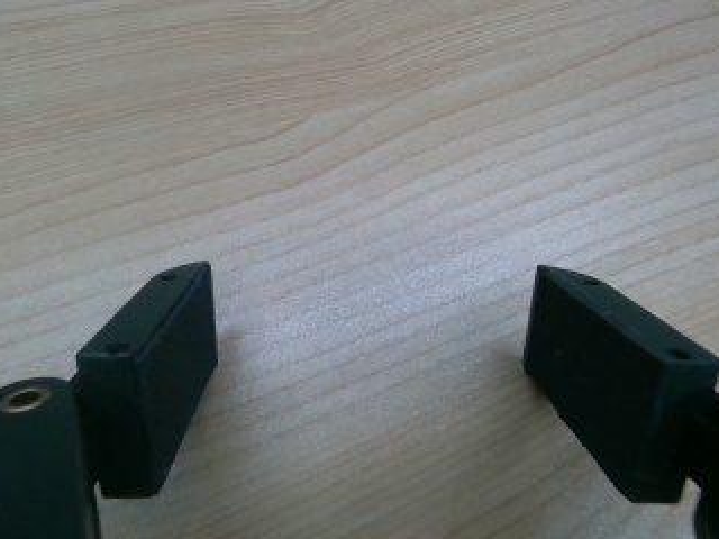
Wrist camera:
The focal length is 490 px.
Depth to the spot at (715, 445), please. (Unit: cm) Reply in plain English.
Relative to the camera, the spot at (715, 445) sits at a depth of 6.5 centimeters.

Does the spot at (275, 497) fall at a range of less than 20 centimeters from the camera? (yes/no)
yes

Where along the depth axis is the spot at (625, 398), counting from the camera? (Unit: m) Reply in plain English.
The spot at (625, 398) is at a depth of 0.073 meters.

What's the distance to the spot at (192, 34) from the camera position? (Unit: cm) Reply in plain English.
From the viewpoint of this photo, the spot at (192, 34) is 16.1 centimeters away.

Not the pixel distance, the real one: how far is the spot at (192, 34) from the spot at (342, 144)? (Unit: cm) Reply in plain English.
The real-world distance between the spot at (192, 34) and the spot at (342, 144) is approximately 7.0 centimeters.

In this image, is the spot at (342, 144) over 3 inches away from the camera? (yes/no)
yes

